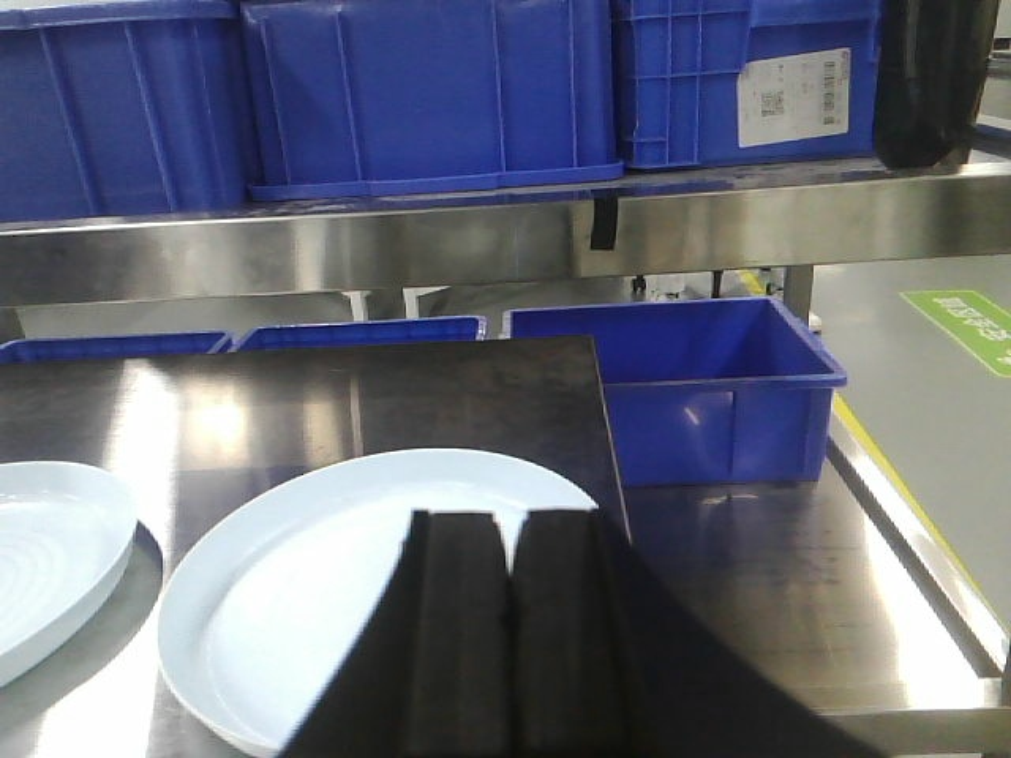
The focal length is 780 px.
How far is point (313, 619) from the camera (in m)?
0.327
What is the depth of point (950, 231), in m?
0.558
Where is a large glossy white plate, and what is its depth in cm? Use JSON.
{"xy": [269, 604], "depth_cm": 33.7}
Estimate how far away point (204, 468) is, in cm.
45.3
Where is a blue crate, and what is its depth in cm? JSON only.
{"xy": [717, 386], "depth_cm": 108.1}
